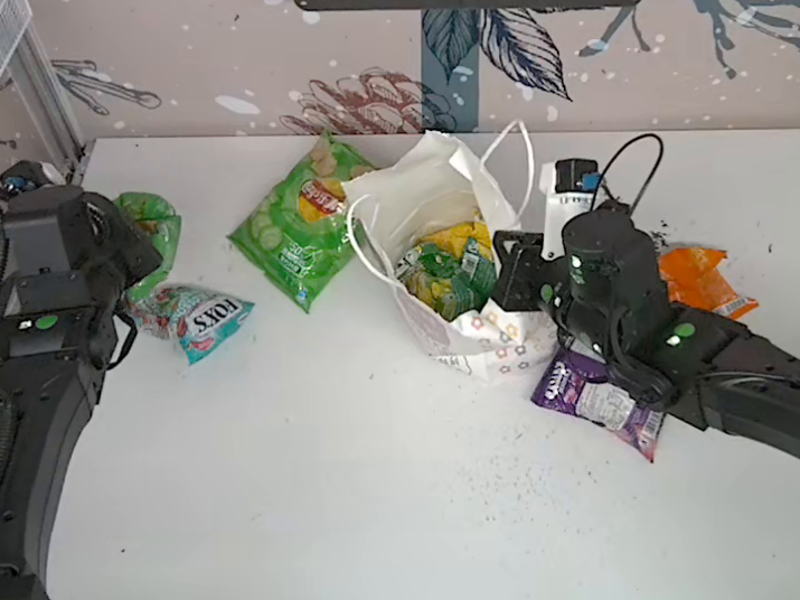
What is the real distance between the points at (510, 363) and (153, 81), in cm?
66.0
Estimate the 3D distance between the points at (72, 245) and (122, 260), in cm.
11.9
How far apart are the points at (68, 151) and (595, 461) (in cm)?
88.9
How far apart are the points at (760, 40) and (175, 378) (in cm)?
90.6
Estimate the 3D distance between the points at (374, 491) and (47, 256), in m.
0.451
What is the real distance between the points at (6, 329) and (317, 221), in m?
0.479
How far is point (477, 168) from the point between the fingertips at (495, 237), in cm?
7.3
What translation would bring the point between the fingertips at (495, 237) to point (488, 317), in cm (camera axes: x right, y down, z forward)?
-0.9, 7.8, -2.4
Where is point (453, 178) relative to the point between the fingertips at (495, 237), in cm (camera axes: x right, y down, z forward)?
-4.0, -6.2, 4.3
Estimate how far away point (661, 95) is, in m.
1.216
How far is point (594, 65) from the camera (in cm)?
117.8
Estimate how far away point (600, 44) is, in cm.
115.7
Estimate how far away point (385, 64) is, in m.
1.178
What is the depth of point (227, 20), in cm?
111.6
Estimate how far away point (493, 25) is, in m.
1.129
